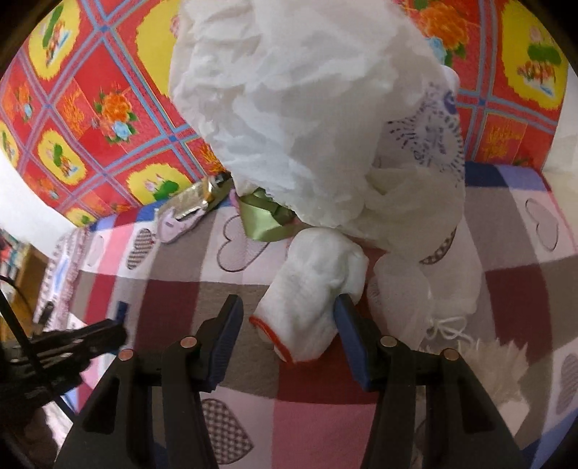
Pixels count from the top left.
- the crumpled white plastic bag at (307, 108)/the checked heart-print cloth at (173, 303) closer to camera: the crumpled white plastic bag
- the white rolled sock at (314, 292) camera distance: 112 mm
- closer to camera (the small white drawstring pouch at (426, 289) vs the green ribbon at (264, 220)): the small white drawstring pouch
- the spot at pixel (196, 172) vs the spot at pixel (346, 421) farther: the spot at pixel (196, 172)
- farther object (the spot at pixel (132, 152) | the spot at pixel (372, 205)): the spot at pixel (132, 152)
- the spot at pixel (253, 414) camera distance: 111 mm
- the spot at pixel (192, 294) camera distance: 170 mm
